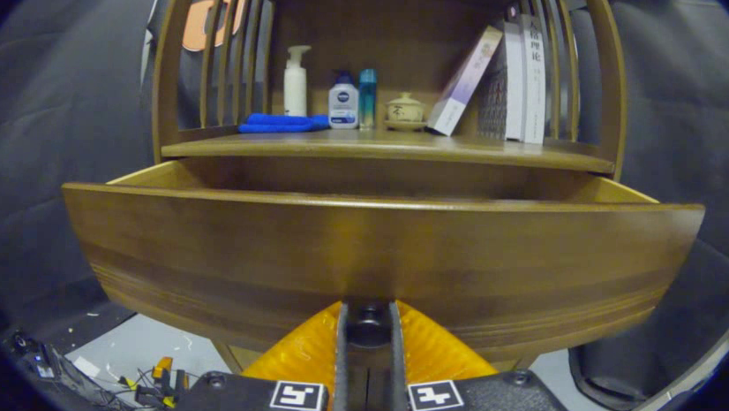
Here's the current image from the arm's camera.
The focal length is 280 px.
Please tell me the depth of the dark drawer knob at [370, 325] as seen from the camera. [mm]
117 mm

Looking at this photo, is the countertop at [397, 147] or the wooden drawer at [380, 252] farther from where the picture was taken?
the countertop

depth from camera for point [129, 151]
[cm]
77.3 cm

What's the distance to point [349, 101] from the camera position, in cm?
52.8 cm

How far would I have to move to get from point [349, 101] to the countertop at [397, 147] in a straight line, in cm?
32.6 cm

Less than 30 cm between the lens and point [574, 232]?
yep

